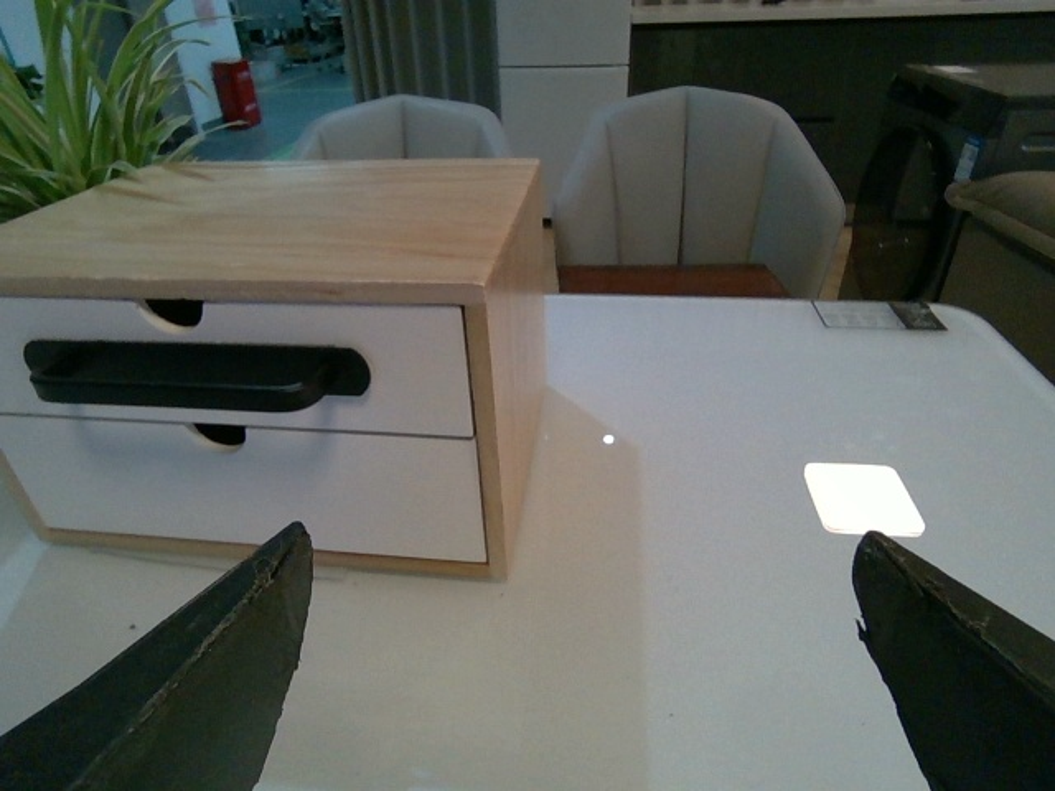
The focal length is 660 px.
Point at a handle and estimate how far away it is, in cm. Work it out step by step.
Pixel: (188, 374)
Edge pixels: (29, 373), (367, 381)
Size in pixels = √((367 - 29)² + (381 - 373)²) = 338 px
Actual size ≈ 18.8 cm
Distance from the camera = focal length · actual size / size in pixels = 660 · 18.8 / 338 = 36.7 cm
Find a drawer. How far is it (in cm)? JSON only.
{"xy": [414, 355], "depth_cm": 34.4}
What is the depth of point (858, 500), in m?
0.512
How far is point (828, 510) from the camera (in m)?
0.504
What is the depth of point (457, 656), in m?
0.399
